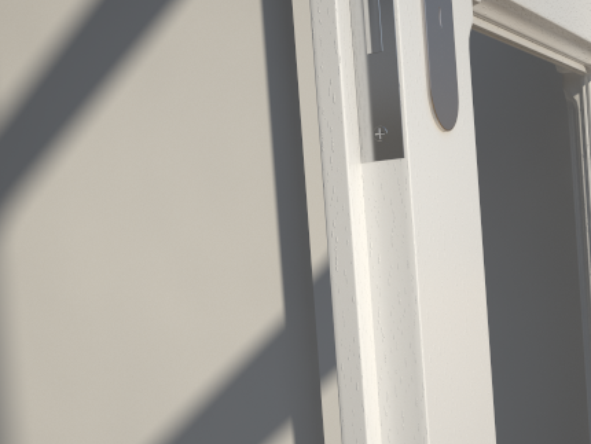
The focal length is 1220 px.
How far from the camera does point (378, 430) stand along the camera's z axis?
0.59 metres

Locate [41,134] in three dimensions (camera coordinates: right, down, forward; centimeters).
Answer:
(-31, -11, 150)

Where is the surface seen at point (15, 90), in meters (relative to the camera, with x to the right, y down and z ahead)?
(-0.35, -0.16, 1.52)

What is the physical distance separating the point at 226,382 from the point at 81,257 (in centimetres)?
25

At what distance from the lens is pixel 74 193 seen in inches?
58.1

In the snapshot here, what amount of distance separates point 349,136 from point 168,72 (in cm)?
86

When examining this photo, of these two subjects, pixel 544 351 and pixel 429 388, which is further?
pixel 544 351

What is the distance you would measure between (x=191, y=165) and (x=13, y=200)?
0.88 feet

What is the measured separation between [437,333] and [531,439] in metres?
0.62

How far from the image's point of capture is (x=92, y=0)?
146 centimetres

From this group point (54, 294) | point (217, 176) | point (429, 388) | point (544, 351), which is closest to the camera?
point (429, 388)

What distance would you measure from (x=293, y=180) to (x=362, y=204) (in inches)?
29.7

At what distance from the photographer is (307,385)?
1.33 m

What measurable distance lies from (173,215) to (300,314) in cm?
20

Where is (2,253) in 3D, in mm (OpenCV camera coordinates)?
(-373, 40, 1529)

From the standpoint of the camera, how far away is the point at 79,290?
1.47 m

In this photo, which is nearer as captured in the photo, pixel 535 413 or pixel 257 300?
pixel 535 413

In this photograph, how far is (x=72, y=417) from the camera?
4.85 ft

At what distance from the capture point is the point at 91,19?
4.81 feet

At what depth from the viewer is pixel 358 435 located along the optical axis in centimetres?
58

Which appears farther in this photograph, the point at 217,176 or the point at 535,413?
the point at 217,176

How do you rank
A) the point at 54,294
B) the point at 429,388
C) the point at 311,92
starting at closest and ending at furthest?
the point at 429,388 → the point at 311,92 → the point at 54,294

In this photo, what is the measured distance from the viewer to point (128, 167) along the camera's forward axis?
4.73 feet
